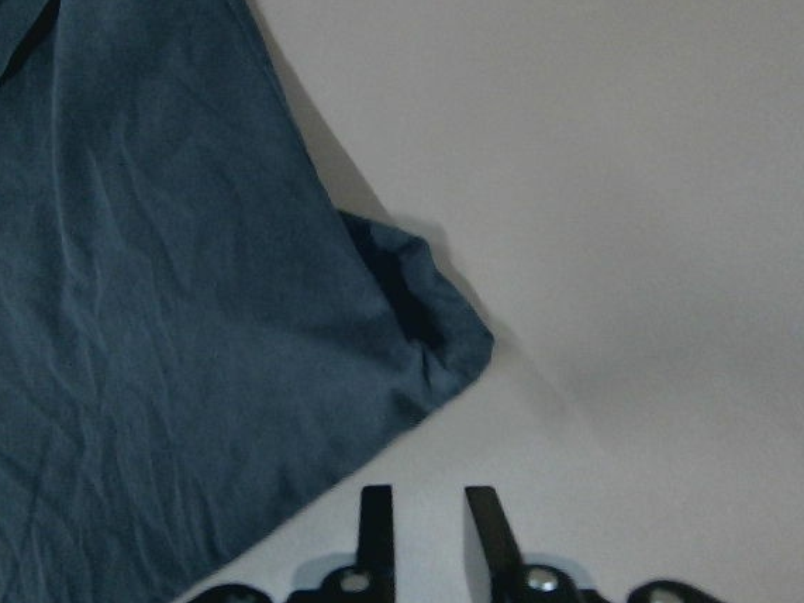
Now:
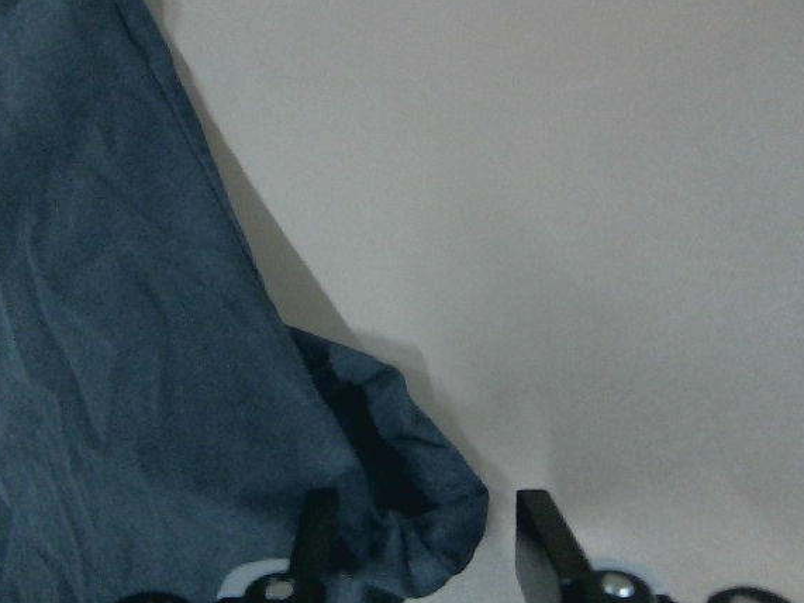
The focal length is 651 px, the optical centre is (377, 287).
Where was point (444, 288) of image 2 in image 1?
[465, 177]
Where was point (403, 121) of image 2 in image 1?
[437, 38]
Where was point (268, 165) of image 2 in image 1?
[320, 77]
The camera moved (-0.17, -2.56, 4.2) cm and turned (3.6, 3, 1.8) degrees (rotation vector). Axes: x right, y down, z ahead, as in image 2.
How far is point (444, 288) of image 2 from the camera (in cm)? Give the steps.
In image 1: (465, 177)
Lens distortion: small
Without the rotation = (465, 177) rotated by (-3.6, -3, -1.8) degrees = (427, 217)
Parallax in y = 217 - 288 = -71 px
Pixels from centre = 217 - 287 = -70 px
Depth = (focal length * move down - pixels from centre * move ahead) / parallax = (651 * (-2.56) - (-70) * 4.2) / (-71) = (-1666.56 - (-294)) / (-71) = -1372.56 / (-71) = 19.3 cm
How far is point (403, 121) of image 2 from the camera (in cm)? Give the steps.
In image 1: (437, 38)
Lens distortion: small
Without the rotation = (437, 38) rotated by (-3.6, -3, -1.8) degrees = (395, 83)
Parallax in y = 83 - 121 = -38 px
Pixels from centre = 83 - 287 = -204 px
Depth = (focal length * move down - pixels from centre * move ahead) / parallax = (651 * (-2.56) - (-204) * 4.2) / (-38) = (-1666.56 - (-856.8)) / (-38) = -809.76 / (-38) = 21.3 cm
